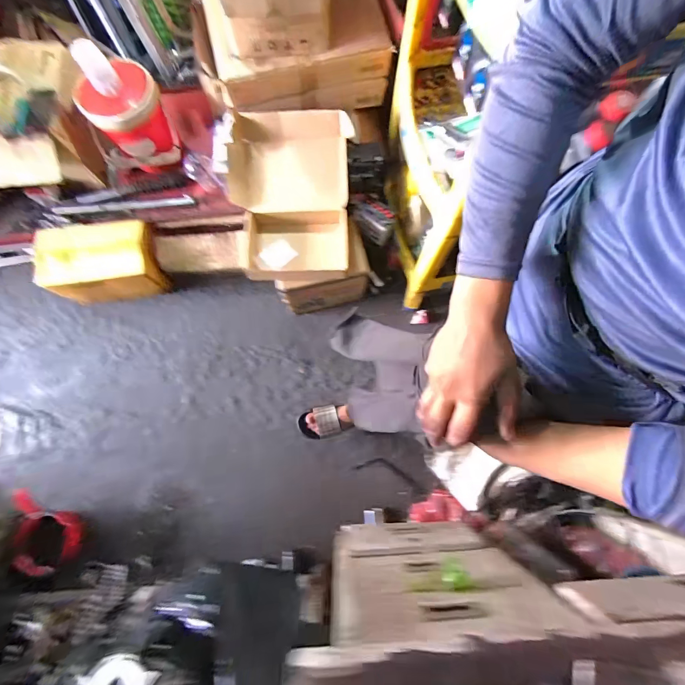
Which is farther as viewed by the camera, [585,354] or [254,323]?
[254,323]

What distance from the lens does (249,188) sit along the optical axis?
1.007 meters

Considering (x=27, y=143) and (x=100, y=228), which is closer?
(x=27, y=143)

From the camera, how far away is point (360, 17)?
110.9cm

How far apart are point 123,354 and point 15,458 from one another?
1.608ft

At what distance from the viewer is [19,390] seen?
1.238 metres

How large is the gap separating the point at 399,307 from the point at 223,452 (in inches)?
35.02

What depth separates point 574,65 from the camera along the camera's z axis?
24.5cm

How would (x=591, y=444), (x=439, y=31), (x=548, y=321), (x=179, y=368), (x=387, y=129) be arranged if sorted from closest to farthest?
1. (x=591, y=444)
2. (x=548, y=321)
3. (x=439, y=31)
4. (x=387, y=129)
5. (x=179, y=368)

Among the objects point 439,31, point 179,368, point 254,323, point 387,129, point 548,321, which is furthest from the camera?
point 254,323

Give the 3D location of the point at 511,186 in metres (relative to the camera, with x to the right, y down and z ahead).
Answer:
(0.151, -0.139, 0.291)

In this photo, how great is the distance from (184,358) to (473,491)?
3.701ft

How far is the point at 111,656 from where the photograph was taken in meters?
0.841

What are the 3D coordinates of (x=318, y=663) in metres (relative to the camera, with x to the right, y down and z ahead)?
(-0.030, 0.397, 0.405)

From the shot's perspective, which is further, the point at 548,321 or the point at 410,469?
the point at 410,469

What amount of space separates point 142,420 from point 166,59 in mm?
1482

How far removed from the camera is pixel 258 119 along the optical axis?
946 millimetres

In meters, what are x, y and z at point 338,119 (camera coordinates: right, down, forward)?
(-0.012, -0.647, 0.949)

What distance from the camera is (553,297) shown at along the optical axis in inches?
14.30

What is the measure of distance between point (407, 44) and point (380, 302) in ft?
2.559

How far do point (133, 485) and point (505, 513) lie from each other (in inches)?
49.59

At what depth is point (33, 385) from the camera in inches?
48.84

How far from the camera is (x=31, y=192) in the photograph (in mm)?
1124
